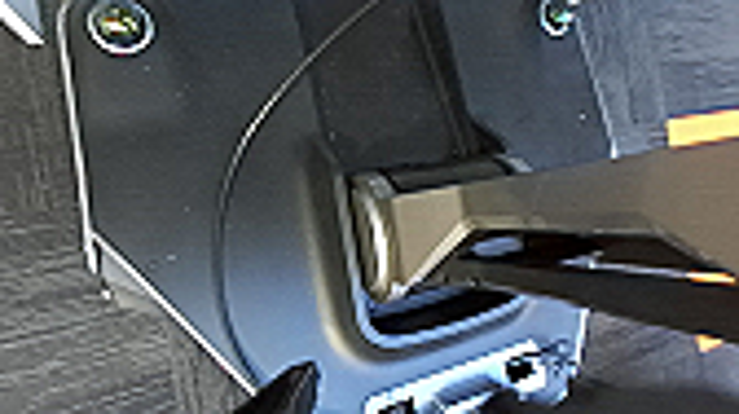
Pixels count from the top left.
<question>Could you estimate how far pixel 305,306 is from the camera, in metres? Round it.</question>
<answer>0.40 metres.</answer>
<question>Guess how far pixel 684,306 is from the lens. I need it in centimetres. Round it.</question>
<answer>17 centimetres.</answer>
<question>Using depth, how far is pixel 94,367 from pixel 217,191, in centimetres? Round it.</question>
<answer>42 centimetres.</answer>
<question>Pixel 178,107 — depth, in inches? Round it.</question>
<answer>15 inches.</answer>
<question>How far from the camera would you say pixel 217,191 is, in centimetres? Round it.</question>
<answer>38 centimetres.</answer>
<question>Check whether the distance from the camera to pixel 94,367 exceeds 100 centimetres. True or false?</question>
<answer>False.</answer>
